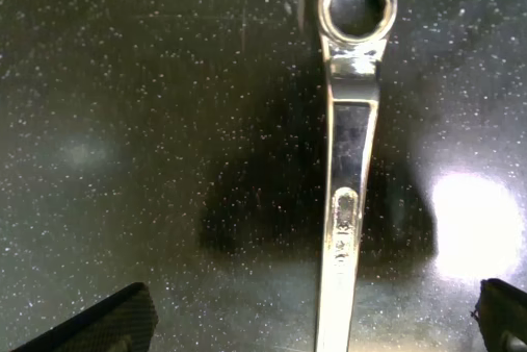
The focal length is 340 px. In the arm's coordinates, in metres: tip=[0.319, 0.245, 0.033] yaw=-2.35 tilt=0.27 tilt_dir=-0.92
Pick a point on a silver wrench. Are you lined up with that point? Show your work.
Silver wrench: pixel (352, 53)
Spot straight below the gripper: (310, 265)
Gap right in the image ≈ 0.012 m
Gap up in the image ≈ 0.069 m
Image right, in the arm's axes = (cos(yaw), sin(yaw)) = (cos(-2.35), sin(-2.35)) = (-0.703, -0.711)
Image up, in the arm's axes = (-sin(yaw), cos(yaw)) = (0.711, -0.703)
Move = gap right × image right + gap up × image up = 0.012 × (-0.703, -0.711) + 0.069 × (0.711, -0.703) = (0.041, -0.057) m
New position = tip + move = (0.319, 0.245) + (0.041, -0.057) = (0.360, 0.188) m
Distance to move = √(0.041² + (-0.057)²) = 0.070 m
Lined up (within 0.02 m)? 0.070 ≥ 0.02, so no
